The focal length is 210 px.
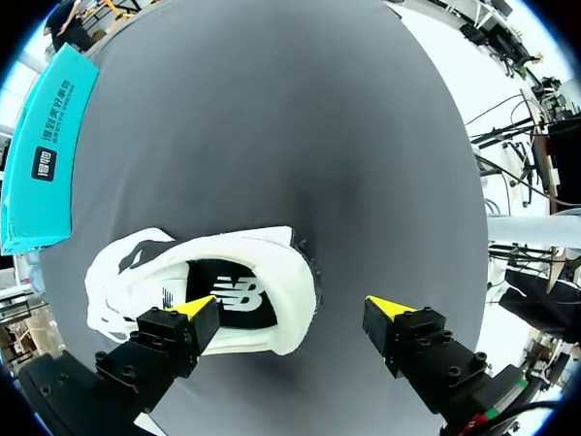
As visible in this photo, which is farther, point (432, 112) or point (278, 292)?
point (432, 112)

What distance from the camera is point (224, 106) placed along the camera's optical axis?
8.20 inches

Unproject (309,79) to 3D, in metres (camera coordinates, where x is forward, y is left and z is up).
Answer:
(0.209, -0.023, 0.170)

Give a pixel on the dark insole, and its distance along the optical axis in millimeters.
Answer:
[238, 297], 158 millimeters

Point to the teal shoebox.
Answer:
(47, 159)

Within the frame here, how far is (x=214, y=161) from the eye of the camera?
8.10 inches

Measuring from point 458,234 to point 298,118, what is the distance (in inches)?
9.82

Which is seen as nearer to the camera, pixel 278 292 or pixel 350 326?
pixel 278 292

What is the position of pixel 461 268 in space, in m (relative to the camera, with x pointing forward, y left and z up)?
(0.202, -0.234, -0.068)

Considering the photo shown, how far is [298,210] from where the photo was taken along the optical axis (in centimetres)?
20.4

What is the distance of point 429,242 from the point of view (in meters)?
0.203

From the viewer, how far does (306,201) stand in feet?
0.670

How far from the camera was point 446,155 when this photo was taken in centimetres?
20.7

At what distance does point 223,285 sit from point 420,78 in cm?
37.5

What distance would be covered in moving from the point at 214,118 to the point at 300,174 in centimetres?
12.1

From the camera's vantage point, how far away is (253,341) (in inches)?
4.90

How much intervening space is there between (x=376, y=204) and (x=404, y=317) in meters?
0.150

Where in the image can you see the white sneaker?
(246, 251)

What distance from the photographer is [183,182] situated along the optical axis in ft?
0.673
